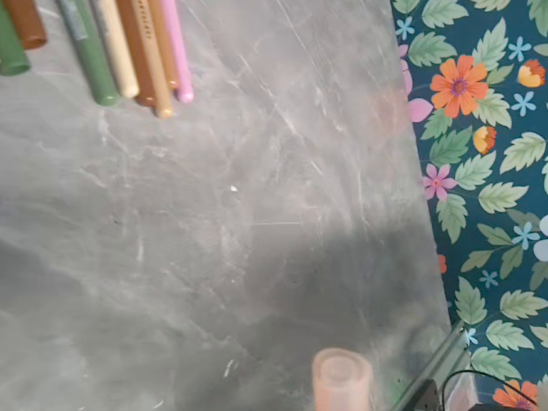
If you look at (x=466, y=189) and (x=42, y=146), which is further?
(x=466, y=189)

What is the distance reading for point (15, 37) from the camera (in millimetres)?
192

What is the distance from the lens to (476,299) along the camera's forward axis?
2.253ft

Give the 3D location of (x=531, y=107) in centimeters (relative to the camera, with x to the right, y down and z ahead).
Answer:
(38.9, -13.6, 63.1)

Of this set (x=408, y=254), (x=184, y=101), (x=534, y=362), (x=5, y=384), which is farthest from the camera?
(x=534, y=362)

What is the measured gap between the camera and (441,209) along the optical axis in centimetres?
71.4

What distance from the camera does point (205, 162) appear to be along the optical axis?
281 millimetres

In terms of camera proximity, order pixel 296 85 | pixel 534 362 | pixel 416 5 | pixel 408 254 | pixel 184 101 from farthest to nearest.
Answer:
pixel 416 5 > pixel 534 362 > pixel 408 254 > pixel 296 85 > pixel 184 101

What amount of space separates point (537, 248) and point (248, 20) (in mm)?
550

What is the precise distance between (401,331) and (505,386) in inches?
13.06

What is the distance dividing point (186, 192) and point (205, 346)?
0.09m

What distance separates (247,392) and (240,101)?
197 millimetres

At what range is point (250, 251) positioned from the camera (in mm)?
298

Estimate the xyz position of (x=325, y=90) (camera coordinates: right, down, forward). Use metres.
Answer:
(0.053, -0.108, 0.442)

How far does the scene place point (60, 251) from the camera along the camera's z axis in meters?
0.20

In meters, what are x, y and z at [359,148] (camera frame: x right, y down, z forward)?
(0.098, -0.059, 0.484)

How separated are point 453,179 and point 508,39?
0.21m

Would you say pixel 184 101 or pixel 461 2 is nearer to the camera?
pixel 184 101

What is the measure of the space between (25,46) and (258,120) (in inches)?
6.67

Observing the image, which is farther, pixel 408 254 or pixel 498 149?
pixel 498 149

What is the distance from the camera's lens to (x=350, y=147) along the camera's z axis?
1.525 feet

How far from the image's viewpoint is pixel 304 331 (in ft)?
1.08

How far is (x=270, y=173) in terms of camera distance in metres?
0.34
